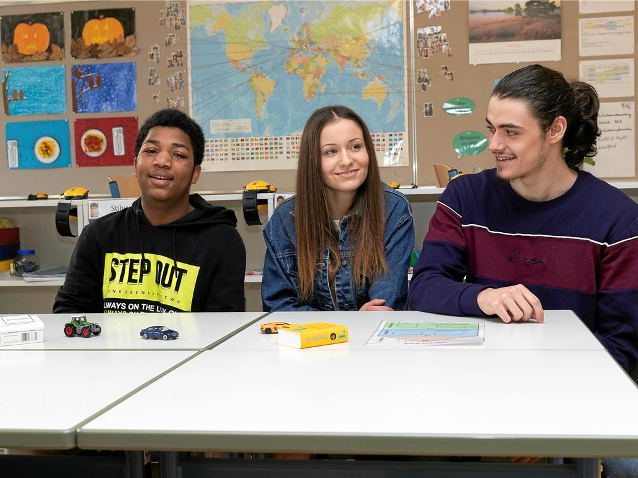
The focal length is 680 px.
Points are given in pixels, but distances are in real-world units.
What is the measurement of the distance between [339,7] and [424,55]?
0.46 m

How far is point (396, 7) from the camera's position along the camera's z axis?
3137 mm

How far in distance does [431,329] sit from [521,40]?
2134 mm

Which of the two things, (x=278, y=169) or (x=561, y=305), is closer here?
(x=561, y=305)

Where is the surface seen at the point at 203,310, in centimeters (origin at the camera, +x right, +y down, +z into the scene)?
(-35, 22, 207)

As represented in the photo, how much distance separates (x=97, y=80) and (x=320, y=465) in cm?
275

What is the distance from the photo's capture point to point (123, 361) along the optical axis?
1165 millimetres

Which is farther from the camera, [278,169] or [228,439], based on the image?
[278,169]

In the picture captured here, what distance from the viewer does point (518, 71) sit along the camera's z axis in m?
1.77

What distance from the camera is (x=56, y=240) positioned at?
136 inches

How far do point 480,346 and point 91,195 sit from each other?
104 inches

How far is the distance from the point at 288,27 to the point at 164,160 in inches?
52.0

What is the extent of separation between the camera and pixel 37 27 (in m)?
3.40

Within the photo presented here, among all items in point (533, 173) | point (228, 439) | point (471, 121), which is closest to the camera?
point (228, 439)

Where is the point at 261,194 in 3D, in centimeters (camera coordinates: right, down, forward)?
(-25, -19, 297)

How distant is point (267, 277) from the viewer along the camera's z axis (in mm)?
2087

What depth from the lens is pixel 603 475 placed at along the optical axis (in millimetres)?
1528

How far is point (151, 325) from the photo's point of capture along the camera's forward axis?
1532mm

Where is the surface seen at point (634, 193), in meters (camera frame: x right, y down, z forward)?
(1.41, -0.20, 3.00)

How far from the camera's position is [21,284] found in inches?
122

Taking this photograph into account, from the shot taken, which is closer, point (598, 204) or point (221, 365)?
point (221, 365)

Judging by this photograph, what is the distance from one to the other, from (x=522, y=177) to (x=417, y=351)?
2.53 feet

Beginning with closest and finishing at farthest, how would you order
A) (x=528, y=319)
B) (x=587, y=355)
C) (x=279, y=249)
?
(x=587, y=355)
(x=528, y=319)
(x=279, y=249)
